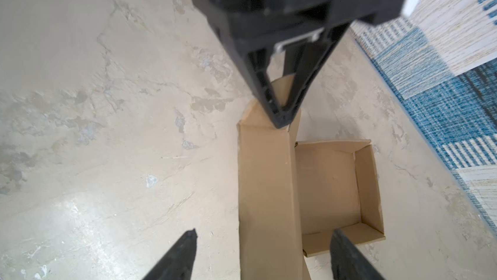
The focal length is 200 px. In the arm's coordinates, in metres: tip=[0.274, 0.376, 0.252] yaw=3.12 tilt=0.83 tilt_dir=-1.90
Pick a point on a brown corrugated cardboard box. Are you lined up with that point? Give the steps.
Brown corrugated cardboard box: pixel (280, 188)
Going straight down, the gripper lands at: (245, 234)
Offset right in the picture ~ 0.027 m
Offset up in the picture ~ 0.027 m
Picture right, in the arm's axes = (cos(yaw), sin(yaw)) = (cos(3.12), sin(3.12)) = (-1.000, 0.022)
Picture up, in the arm's axes = (-sin(yaw), cos(yaw)) = (-0.022, -1.000)
Move = offset right * picture right + offset up * picture up = 0.027 * (-1.000, 0.022) + 0.027 * (-0.022, -1.000) = (-0.028, -0.026) m
Target = tip + move = (0.274, 0.376) + (-0.028, -0.026) = (0.246, 0.350) m
Distance to move = sqrt((-0.028)**2 + (-0.026)**2) = 0.038 m
Lined up (within 0.02 m)? 0.038 >= 0.02, so no
